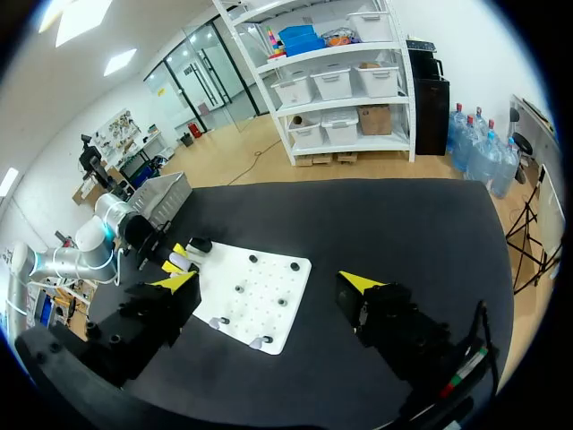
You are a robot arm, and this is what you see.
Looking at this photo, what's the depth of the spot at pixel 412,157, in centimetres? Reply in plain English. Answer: Along the camera's viewing axis, the spot at pixel 412,157 is 125.6 centimetres out.
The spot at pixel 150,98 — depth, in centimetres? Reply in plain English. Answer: Seen from the camera, the spot at pixel 150,98 lies at a depth of 354.2 centimetres.
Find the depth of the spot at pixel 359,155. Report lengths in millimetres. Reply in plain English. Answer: The distance between the lens and the spot at pixel 359,155 is 1592 millimetres.
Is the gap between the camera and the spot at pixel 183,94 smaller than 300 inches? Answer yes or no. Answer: Yes
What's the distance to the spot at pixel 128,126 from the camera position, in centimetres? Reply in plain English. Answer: Relative to the camera, the spot at pixel 128,126 sits at a depth of 317.3 centimetres.
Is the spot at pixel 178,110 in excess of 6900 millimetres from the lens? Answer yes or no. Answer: No
